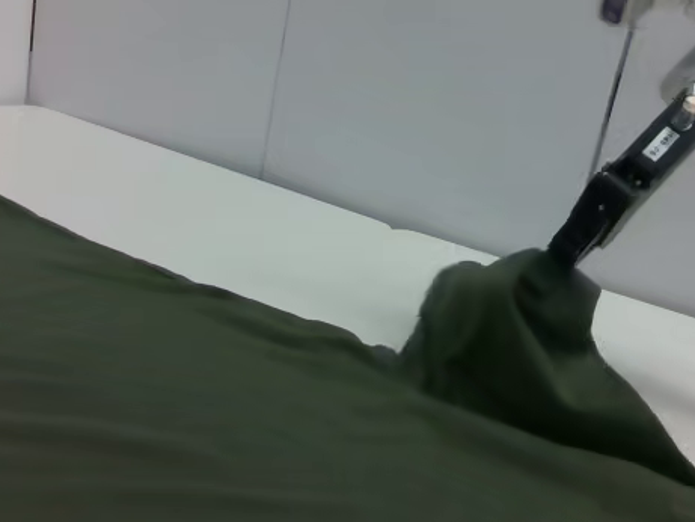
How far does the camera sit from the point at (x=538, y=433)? Roughly 0.548 m.
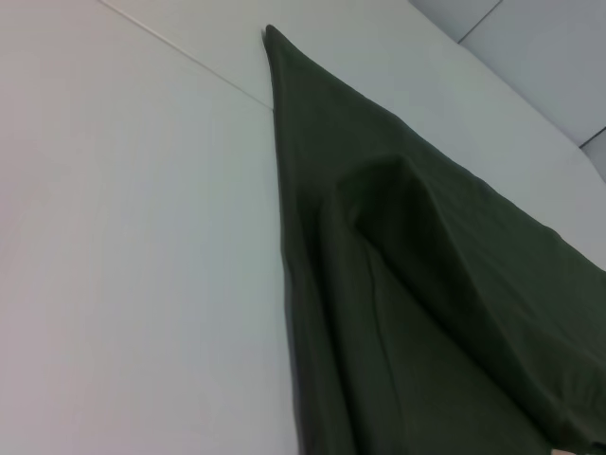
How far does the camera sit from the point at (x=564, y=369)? Roughly 0.405 m.
